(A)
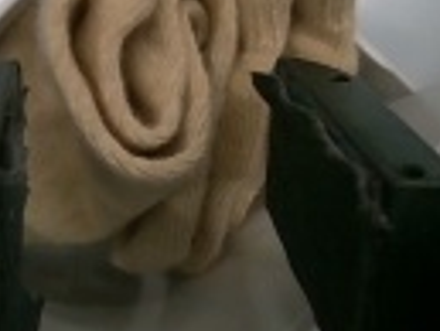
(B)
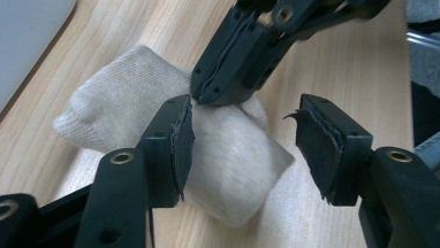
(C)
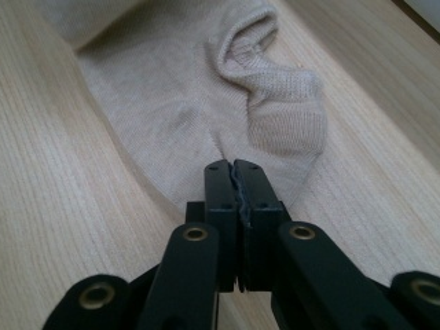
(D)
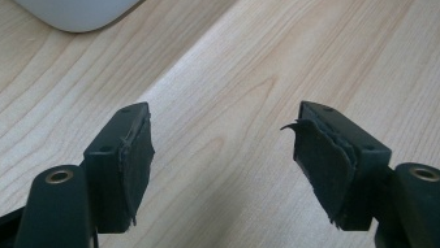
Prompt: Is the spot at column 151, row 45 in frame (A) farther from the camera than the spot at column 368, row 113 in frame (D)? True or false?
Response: False

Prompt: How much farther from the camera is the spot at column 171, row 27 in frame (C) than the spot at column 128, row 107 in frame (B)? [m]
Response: 0.040 m

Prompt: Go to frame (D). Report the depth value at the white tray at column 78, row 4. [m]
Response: 0.143 m

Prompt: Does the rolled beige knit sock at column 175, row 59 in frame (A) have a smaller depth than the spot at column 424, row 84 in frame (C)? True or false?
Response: True

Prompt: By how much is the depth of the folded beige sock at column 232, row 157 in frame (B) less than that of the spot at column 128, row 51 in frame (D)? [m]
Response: 0.064 m

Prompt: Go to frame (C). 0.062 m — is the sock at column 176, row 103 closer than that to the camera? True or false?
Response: False

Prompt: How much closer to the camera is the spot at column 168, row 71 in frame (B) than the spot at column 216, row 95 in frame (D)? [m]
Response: 0.057 m

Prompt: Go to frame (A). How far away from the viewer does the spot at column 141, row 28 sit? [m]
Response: 0.102 m

